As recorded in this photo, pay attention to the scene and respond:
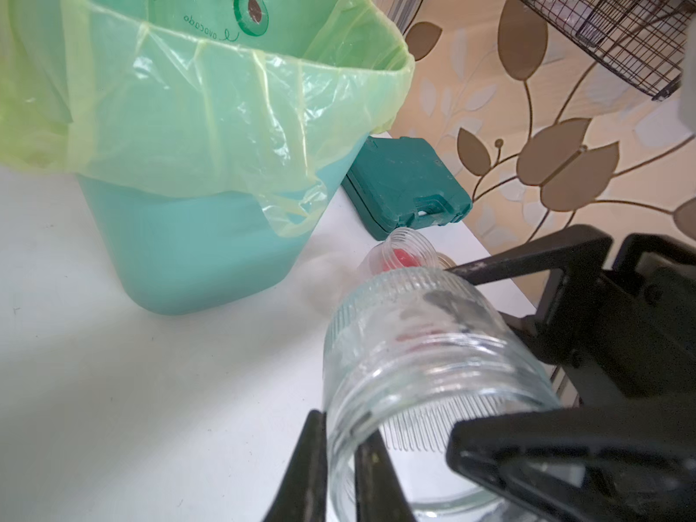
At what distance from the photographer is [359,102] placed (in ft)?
0.52

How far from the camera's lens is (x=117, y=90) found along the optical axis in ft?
0.34

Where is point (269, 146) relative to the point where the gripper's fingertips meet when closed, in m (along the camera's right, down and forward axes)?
(-0.034, -0.099, 0.037)

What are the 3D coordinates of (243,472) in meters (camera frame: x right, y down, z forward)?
(-0.092, 0.174, 0.254)

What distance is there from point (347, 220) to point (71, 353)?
36.0 cm

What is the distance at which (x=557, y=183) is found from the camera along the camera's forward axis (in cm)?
56.0

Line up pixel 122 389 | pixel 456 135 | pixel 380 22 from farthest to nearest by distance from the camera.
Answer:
pixel 456 135, pixel 122 389, pixel 380 22

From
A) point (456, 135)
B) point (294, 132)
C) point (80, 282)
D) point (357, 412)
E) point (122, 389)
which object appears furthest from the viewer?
point (456, 135)

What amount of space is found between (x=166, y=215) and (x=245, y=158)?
7.2cm

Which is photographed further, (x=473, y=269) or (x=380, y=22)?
(x=380, y=22)

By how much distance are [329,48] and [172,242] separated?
0.641 ft

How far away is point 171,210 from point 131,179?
0.04 m

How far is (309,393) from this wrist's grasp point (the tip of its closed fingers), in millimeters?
234

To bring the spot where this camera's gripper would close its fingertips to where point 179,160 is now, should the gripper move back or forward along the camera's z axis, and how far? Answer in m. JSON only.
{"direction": "forward", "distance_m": 0.029}

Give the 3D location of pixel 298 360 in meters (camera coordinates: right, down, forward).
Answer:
(-0.055, 0.104, 0.325)

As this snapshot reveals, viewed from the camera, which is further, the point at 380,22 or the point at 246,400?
the point at 246,400

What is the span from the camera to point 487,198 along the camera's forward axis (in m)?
0.66

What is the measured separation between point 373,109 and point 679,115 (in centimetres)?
54.6

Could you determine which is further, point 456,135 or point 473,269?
point 456,135

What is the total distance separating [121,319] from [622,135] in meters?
0.73

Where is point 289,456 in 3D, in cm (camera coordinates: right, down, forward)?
(-5.6, 17.3, 27.4)

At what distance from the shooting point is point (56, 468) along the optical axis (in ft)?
0.69

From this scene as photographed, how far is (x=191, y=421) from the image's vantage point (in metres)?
0.26

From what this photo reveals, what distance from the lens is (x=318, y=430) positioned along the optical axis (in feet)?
0.27

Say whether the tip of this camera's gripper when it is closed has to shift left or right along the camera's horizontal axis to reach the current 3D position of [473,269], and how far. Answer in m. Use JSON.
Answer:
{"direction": "right", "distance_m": 0.067}

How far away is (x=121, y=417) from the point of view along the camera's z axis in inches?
9.38

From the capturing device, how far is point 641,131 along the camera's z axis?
1.519 ft
